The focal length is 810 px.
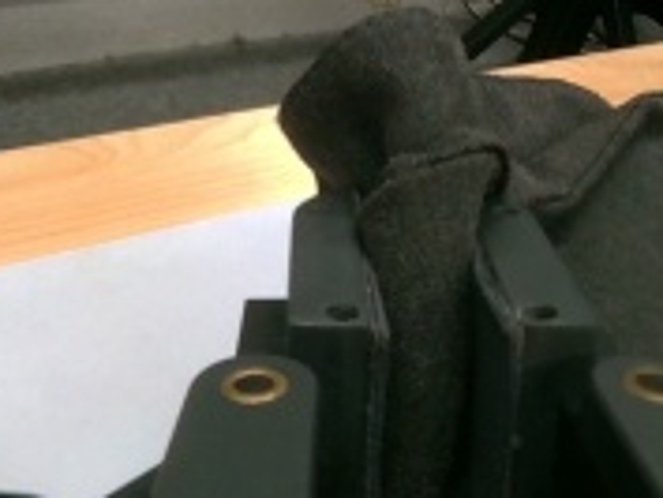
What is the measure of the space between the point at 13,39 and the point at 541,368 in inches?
60.81

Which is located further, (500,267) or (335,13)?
(335,13)

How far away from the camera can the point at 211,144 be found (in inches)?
18.47

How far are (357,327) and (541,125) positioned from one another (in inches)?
3.10

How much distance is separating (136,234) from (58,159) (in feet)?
0.283

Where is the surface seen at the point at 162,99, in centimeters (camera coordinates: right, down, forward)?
(-29.8, -26.5, 141.5)

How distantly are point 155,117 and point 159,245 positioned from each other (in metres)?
1.045

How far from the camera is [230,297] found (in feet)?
1.221

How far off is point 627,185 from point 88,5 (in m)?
1.581

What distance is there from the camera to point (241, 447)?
0.065m

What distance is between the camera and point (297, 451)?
6.4 cm

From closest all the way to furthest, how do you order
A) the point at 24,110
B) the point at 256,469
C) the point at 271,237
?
the point at 256,469 → the point at 271,237 → the point at 24,110

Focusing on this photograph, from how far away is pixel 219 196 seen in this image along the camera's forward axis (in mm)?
440

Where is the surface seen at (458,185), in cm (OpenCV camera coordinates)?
(1.5, -0.8, 9.7)

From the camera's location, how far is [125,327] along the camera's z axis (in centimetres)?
35.0

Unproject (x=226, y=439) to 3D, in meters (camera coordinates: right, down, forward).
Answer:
(-0.008, 0.015, 0.065)

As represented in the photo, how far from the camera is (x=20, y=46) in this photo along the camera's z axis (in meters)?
1.434

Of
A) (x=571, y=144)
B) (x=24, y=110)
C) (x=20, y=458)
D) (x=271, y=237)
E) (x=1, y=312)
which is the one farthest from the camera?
(x=24, y=110)

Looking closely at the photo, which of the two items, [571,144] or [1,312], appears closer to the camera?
[571,144]

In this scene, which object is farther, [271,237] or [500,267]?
[271,237]

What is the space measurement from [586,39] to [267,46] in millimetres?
638

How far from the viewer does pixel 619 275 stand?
0.129 metres

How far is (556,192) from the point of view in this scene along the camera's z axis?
0.133 meters
